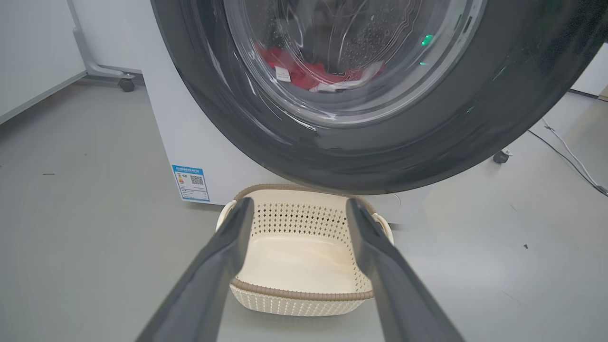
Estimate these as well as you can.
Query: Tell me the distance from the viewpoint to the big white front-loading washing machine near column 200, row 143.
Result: About 15.6 inches
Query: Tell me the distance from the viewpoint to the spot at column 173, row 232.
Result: About 18.3 inches
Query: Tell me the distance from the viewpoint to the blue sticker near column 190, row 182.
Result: About 18.2 inches
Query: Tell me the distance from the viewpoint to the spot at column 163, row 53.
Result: About 11.8 inches
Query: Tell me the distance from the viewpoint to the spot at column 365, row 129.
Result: About 13.4 inches
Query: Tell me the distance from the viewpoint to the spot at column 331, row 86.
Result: About 14.2 inches
